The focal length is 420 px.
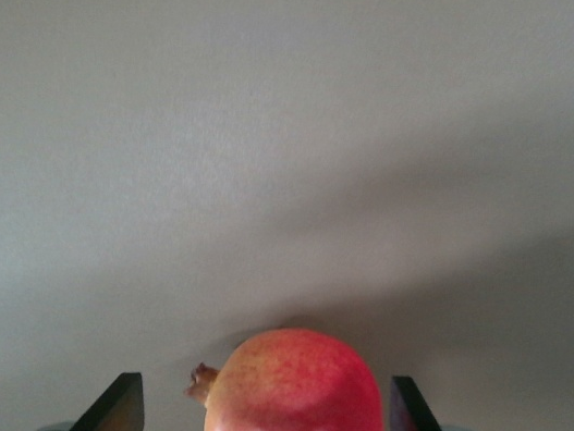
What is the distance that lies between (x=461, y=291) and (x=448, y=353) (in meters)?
0.032

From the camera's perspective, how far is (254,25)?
19.9cm

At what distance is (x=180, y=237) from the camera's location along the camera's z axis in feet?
0.717

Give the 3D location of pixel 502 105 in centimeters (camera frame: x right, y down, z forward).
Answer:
(9.5, -4.9, 18.5)

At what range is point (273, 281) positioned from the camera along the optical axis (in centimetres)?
21.3

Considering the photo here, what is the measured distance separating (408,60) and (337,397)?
147 mm

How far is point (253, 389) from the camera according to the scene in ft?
0.514

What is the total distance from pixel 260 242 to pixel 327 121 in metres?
0.067

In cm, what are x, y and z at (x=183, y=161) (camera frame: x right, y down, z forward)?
(-5.1, -2.7, 21.3)

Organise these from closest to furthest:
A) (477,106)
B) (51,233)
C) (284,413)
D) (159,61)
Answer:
(284,413)
(477,106)
(159,61)
(51,233)

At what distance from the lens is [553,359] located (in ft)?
0.636

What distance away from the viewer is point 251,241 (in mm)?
212

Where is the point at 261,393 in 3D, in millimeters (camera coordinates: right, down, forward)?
(-9, 67, 155)

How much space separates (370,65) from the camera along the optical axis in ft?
0.631

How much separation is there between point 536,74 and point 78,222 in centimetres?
23.3

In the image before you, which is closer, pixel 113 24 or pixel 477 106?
pixel 477 106

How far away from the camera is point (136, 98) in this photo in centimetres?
21.2

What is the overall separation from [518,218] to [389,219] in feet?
0.191

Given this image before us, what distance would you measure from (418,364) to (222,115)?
6.14 inches

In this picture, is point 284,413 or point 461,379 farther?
point 461,379

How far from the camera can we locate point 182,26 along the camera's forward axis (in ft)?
0.669

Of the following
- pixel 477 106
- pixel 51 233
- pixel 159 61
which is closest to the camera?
pixel 477 106
